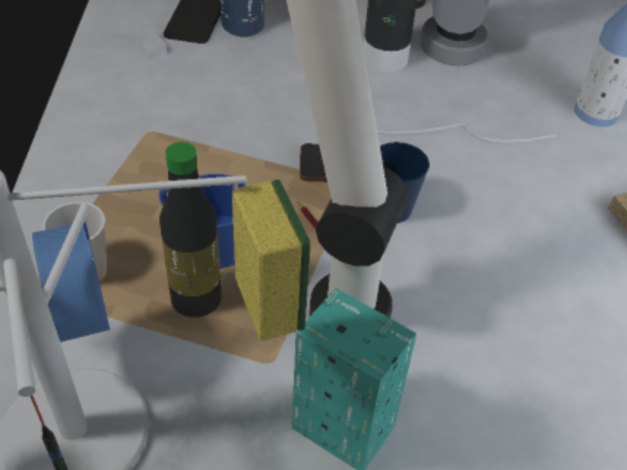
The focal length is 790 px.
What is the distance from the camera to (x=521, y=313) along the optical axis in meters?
0.958

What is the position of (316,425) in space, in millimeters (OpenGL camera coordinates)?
(4, -193, -801)

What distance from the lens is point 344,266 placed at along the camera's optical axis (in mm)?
837

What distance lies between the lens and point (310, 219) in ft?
3.403

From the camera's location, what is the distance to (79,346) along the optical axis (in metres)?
0.900

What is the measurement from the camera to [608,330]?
94.5 centimetres

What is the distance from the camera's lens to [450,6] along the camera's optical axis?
1234mm

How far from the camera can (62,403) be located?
29.79 inches

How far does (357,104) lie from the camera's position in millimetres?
696

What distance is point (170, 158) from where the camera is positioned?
30.55 inches
